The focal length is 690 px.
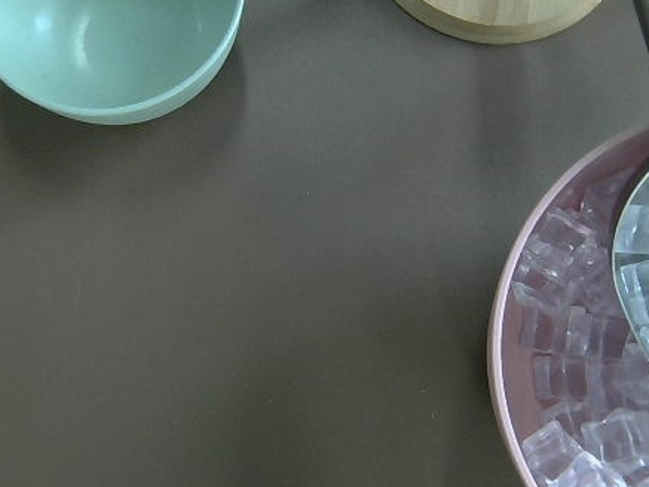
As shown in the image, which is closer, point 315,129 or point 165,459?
point 165,459

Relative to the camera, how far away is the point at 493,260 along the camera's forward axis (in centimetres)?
36.3

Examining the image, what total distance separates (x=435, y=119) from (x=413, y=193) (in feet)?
0.144

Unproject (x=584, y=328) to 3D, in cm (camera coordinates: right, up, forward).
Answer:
(11.7, -3.9, 31.4)

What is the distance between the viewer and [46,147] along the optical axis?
14.67 inches

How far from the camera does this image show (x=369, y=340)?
1.160 ft

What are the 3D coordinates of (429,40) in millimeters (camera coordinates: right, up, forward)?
(59, 113, 388)

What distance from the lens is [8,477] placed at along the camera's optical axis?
1.105 ft

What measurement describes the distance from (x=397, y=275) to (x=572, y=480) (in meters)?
0.130

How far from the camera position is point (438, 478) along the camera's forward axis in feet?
1.116

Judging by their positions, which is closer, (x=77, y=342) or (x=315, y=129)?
(x=77, y=342)

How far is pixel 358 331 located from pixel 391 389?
34 mm

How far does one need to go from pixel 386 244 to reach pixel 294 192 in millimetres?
57

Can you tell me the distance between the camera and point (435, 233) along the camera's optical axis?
0.366m

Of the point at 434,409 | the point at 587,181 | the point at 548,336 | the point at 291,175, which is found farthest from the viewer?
the point at 291,175

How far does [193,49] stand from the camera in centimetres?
37.0

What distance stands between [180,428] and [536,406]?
0.175 metres

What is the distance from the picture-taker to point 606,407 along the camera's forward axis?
0.302 m

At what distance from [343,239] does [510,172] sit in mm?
97

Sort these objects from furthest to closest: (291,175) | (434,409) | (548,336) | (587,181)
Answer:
(291,175) > (434,409) > (548,336) > (587,181)

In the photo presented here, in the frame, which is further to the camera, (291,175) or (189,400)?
(291,175)

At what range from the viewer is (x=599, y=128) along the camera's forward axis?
379 mm

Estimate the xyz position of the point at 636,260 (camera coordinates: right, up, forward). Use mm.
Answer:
(120, -7, 270)
